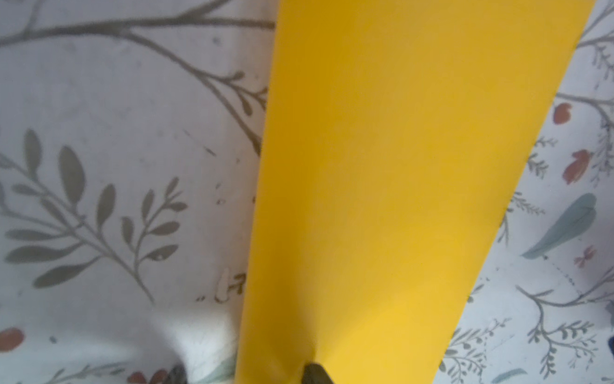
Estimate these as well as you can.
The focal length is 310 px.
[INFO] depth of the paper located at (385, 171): 88 mm.
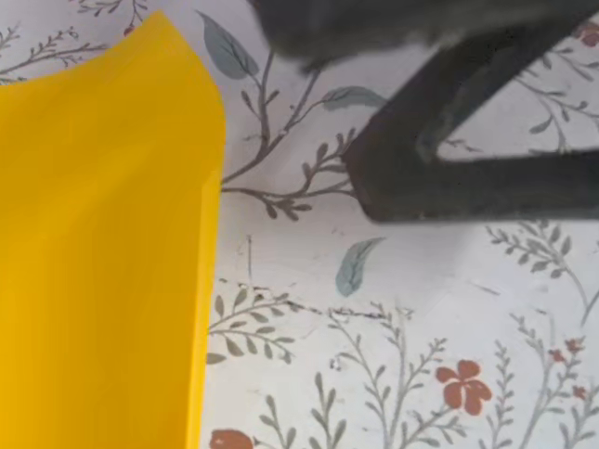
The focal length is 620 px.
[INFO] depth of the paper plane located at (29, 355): 121 mm.
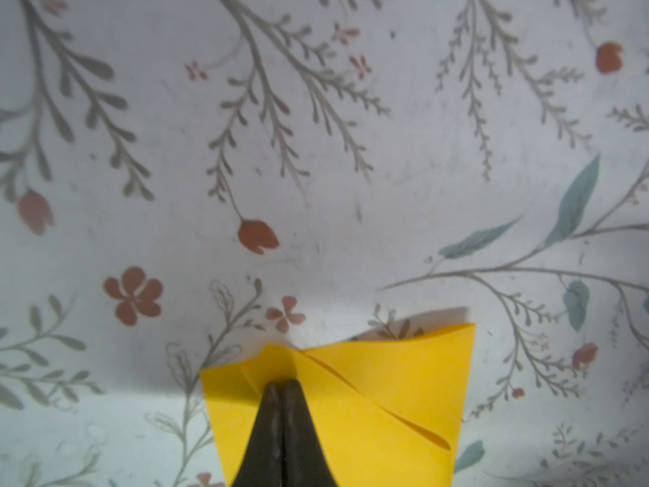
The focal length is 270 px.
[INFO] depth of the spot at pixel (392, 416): 112 mm.
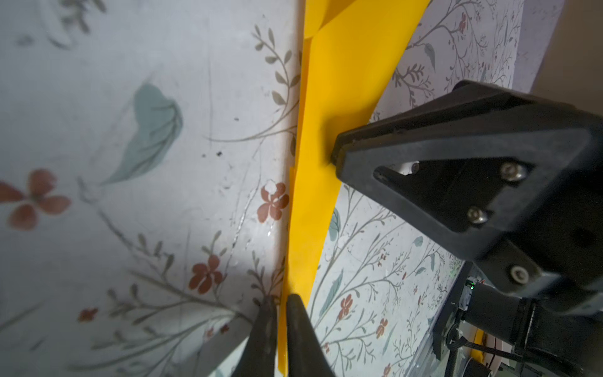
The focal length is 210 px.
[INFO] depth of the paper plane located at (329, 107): 98 mm.
